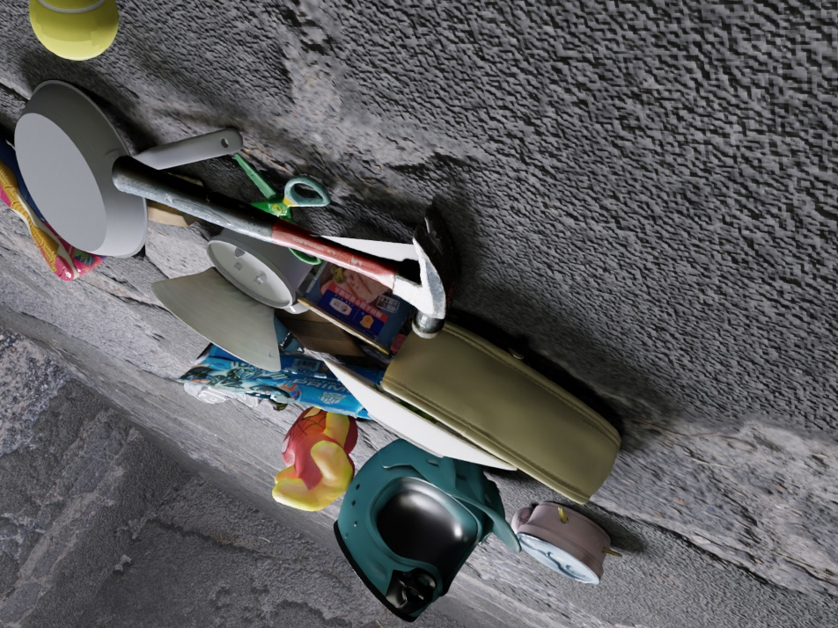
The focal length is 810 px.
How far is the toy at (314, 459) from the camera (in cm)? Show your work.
Edges: (330, 411), (307, 511)
Actual size across the view ≈ 15.2 cm
Size in the image = √((330 − 307)² + (511 − 411)²) = 103 px
Distance from the camera = focal length × actual size / size in the image = 810 × 15.2 / 103 = 119.5 cm
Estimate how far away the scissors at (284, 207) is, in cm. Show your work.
Edges: (234, 159), (319, 260)
Actual size across the view ≈ 11.9 cm
Size in the image = √((319 − 234)² + (260 − 159)²) = 132 px
Distance from the camera = focal length × actual size / size in the image = 810 × 11.9 / 132 = 73.0 cm
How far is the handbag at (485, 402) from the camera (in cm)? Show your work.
Edges: (402, 343), (612, 468)
Actual size across the view ≈ 23.8 cm
Size in the image = √((612 − 402)² + (468 − 343)²) = 244 px
Distance from the camera = focal length × actual size / size in the image = 810 × 23.8 / 244 = 79.0 cm
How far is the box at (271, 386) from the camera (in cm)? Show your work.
Edges: (178, 379), (366, 411)
Actual size across the view ≈ 24.0 cm
Size in the image = √((366 − 178)² + (411 − 379)²) = 191 px
Distance from the camera = focal length × actual size / size in the image = 810 × 24.0 / 191 = 101.8 cm
